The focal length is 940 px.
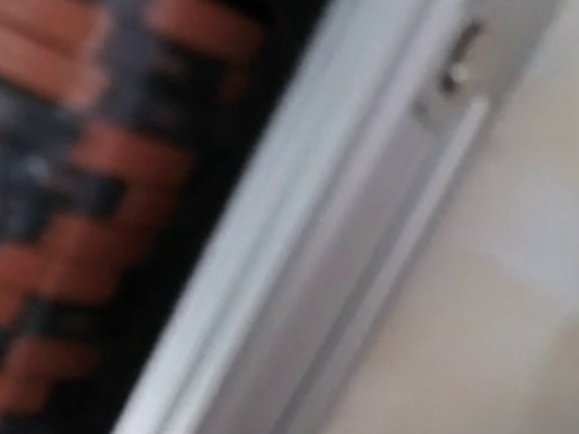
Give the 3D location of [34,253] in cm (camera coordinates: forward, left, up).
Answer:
(6.8, 1.9, -0.3)

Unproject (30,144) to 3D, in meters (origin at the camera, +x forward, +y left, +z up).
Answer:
(0.065, 0.018, 0.005)

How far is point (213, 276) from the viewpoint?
0.055 meters

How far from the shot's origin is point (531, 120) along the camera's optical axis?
0.276ft

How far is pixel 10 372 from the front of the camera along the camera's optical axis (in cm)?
7.1

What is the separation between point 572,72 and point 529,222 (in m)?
0.014

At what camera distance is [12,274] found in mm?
67

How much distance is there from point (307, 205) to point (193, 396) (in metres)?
0.013

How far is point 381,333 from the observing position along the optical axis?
90mm

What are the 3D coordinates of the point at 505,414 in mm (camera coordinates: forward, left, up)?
(84, -20, -18)

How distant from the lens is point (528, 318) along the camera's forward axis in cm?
8.3

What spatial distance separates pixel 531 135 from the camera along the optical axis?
8.4 cm

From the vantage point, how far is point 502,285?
0.085m

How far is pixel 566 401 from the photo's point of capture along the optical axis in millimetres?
81
